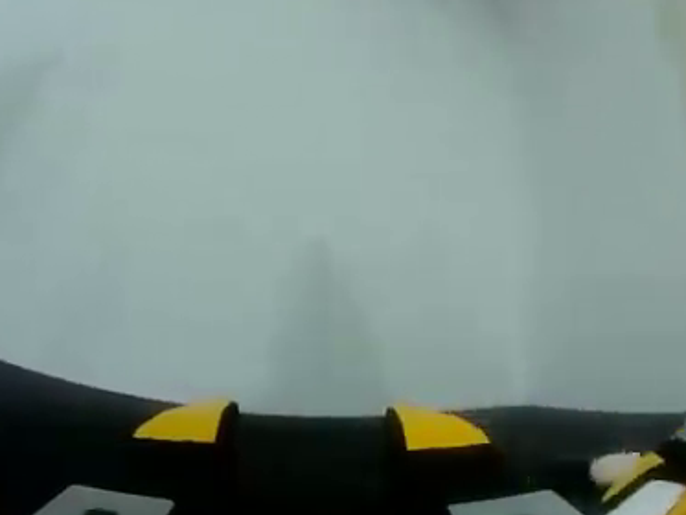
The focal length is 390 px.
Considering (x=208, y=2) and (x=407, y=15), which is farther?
(x=407, y=15)

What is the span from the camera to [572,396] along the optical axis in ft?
2.451

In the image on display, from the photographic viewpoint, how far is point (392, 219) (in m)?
0.769

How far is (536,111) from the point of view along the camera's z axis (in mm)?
932

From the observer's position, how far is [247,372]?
0.615m

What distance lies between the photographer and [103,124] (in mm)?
560

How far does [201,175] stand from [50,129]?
303 mm

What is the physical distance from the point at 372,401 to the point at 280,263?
1.019 ft

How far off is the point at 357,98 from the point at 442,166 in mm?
242

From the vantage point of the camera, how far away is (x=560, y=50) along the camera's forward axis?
83.8cm

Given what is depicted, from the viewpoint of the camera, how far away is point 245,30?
2.272 feet

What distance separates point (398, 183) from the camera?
0.786m

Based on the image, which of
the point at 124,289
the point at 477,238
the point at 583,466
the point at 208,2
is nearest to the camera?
the point at 583,466

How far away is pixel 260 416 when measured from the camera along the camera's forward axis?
59.3 centimetres

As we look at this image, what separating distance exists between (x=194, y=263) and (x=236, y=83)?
353 mm

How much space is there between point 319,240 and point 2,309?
22.79 inches

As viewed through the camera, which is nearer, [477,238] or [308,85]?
[308,85]

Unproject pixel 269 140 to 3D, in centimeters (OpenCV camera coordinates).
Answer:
(-13.4, -21.4, 68.5)

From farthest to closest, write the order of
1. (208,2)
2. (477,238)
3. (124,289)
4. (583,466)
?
(477,238) > (208,2) > (124,289) > (583,466)

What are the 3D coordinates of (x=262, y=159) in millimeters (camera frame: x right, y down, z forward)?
(-145, -176, 674)

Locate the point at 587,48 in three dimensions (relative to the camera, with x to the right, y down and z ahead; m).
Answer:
(0.651, -0.518, 0.755)

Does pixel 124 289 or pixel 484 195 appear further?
pixel 484 195

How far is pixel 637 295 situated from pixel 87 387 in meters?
1.028
